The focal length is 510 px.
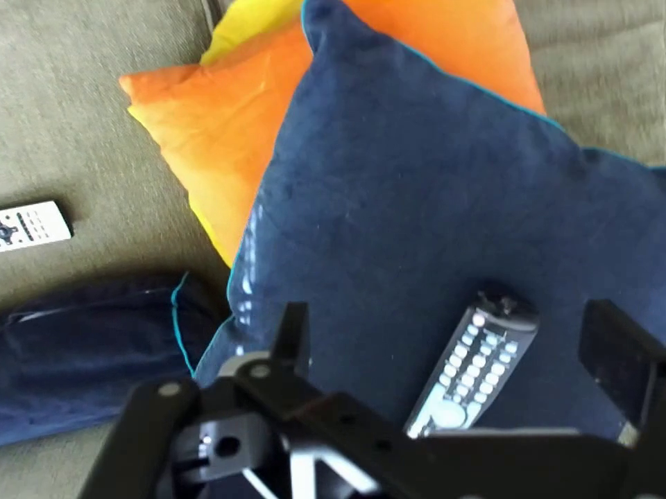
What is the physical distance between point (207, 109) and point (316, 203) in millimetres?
176

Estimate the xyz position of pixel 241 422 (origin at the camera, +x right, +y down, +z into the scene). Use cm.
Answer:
(-2.0, 3.8, 11.3)

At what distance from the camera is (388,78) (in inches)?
14.22

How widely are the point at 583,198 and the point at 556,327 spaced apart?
99 mm

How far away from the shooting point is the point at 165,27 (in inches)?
23.28

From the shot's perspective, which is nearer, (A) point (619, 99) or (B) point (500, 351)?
(B) point (500, 351)

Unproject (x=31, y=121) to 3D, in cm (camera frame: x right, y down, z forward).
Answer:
(-35.5, -15.1, 61.6)

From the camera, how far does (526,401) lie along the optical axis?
0.398 meters

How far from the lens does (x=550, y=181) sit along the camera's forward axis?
1.204 ft

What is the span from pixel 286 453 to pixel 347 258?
0.926ft

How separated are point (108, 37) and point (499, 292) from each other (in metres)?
0.515

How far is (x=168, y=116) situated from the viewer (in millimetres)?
499

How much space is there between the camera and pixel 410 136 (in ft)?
1.178

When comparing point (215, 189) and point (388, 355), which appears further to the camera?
point (215, 189)

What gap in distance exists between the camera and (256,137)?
0.476 metres

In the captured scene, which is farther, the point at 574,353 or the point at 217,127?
the point at 217,127

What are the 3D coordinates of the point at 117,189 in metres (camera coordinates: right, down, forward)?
(-0.275, -0.077, 0.663)

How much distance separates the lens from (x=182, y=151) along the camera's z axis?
19.74 inches

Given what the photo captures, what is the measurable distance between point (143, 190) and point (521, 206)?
489 millimetres

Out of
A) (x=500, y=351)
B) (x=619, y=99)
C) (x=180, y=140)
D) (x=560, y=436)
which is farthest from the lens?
(x=619, y=99)

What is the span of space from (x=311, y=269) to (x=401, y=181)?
96mm

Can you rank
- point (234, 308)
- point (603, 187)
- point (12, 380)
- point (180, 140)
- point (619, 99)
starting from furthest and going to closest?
point (619, 99) > point (12, 380) > point (180, 140) > point (234, 308) > point (603, 187)

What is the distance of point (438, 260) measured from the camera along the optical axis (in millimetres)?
370
